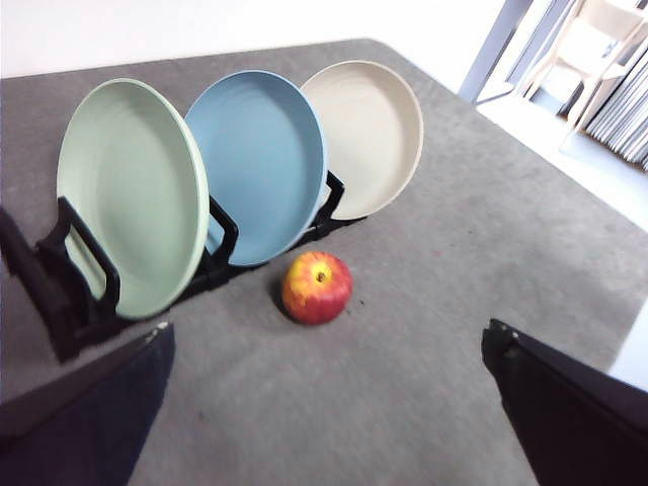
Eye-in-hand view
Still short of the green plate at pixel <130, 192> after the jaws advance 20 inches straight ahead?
nope
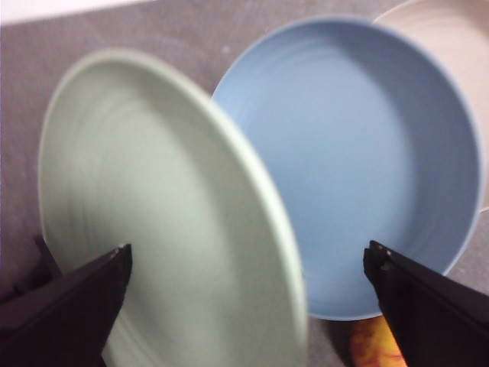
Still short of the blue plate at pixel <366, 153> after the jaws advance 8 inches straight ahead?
nope
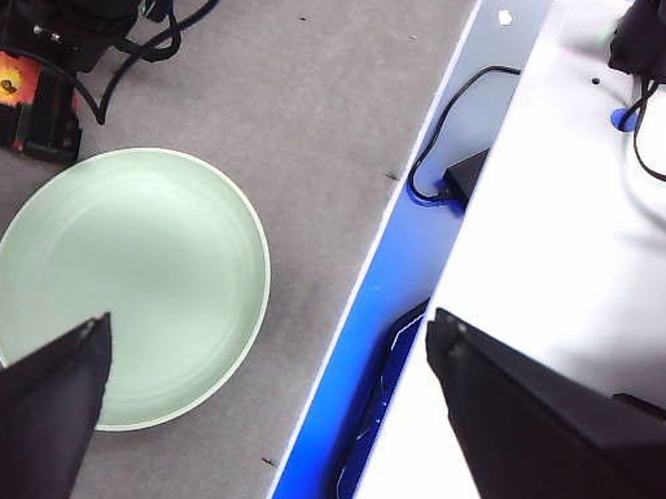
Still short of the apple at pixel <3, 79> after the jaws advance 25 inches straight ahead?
nope
